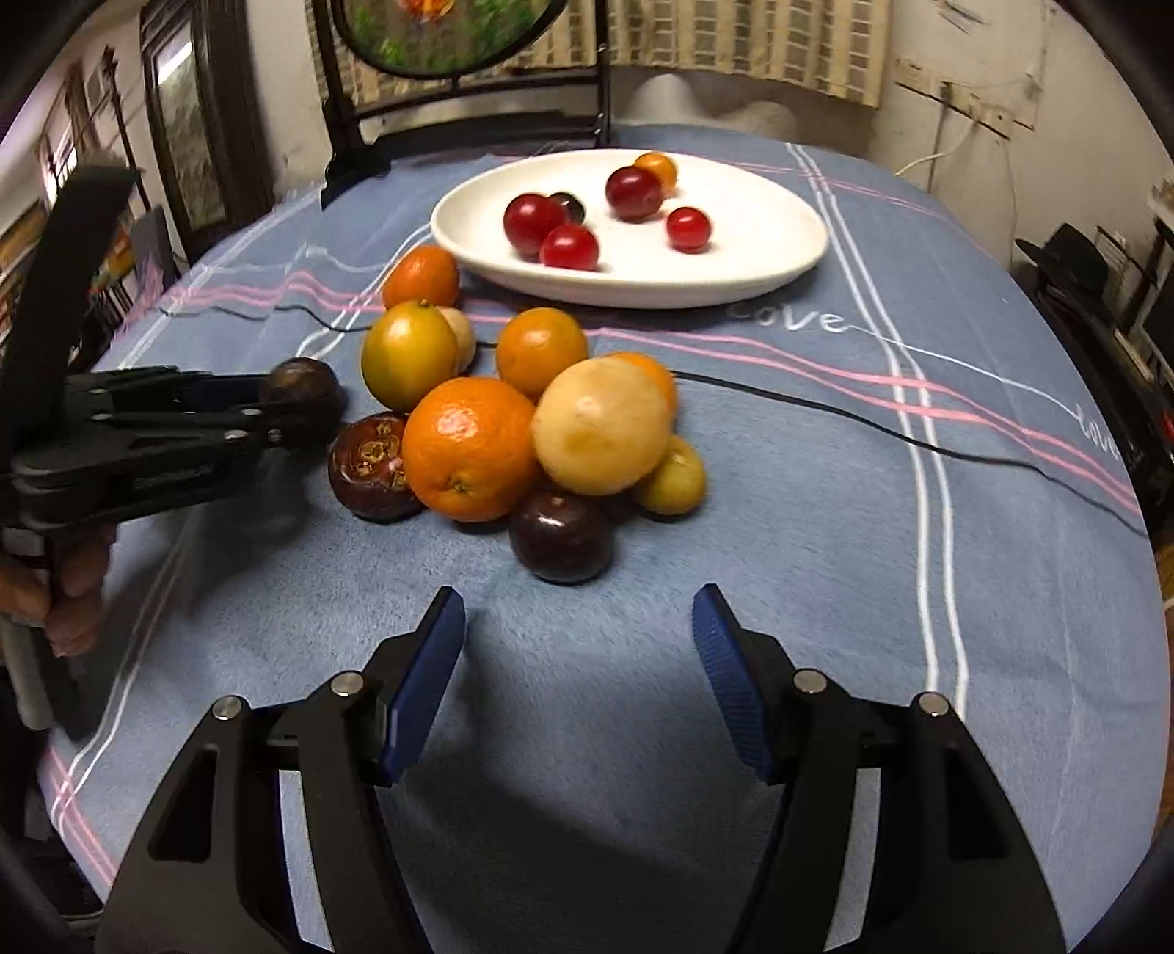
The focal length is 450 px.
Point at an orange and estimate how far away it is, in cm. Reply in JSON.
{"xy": [470, 461], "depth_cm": 12.1}
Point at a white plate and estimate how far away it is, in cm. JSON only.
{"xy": [768, 236], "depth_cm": 25.1}
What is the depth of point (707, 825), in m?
0.088
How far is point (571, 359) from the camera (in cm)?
15.8
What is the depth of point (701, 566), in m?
0.135
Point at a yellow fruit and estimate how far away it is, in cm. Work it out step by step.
Location: (601, 419)
Edges: (544, 467), (656, 384)
Apparent size = √((656 - 544)² + (467 - 384)²) = 139 px
Physical size ≈ 3.7 cm
Distance from the camera = focal length × physical size / apparent size = 450 × 3.7 / 139 = 12.0 cm
